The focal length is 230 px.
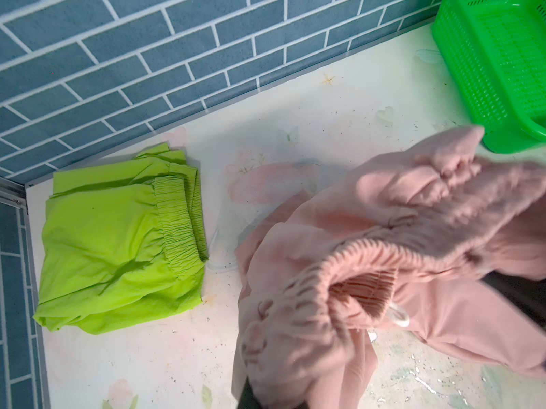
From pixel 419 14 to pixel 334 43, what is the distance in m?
0.202

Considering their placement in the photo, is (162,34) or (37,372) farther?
(37,372)

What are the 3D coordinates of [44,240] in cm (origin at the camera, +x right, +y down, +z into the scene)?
(-38.5, 5.7, 37.9)

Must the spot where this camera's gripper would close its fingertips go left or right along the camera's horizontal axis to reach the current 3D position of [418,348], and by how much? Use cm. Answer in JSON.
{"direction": "right", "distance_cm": 23.1}

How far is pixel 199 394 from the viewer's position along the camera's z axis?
13.27 inches

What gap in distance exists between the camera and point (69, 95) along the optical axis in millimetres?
376

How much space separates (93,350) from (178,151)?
350mm

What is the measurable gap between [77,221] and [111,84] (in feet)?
0.727

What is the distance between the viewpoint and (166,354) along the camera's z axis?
35.6cm

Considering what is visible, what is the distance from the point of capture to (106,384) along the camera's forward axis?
0.347 metres

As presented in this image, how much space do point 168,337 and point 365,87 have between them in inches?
22.78

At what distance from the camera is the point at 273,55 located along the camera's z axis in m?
0.474

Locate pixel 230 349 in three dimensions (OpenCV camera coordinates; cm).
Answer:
(-6.9, 21.8, 35.4)

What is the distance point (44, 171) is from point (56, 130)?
11.3 centimetres

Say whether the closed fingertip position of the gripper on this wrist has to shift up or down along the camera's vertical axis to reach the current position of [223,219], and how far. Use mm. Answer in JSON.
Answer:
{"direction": "up", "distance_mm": 29}

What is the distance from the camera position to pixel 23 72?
32.4 cm

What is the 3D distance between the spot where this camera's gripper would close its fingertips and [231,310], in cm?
30.9

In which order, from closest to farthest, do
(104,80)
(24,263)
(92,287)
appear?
(92,287), (104,80), (24,263)

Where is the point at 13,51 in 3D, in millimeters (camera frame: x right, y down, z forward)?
(-327, -180, 301)

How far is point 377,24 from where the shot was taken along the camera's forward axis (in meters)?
0.512

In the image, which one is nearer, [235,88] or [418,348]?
[418,348]

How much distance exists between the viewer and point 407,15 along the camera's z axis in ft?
1.718

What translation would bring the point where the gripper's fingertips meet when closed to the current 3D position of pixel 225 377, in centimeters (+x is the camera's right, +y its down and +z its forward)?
(-7.3, 19.8, 25.3)

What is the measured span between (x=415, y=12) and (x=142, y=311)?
769mm

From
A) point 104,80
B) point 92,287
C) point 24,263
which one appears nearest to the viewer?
point 92,287

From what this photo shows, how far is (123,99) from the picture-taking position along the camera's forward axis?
1.372 ft

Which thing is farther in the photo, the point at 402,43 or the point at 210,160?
the point at 402,43
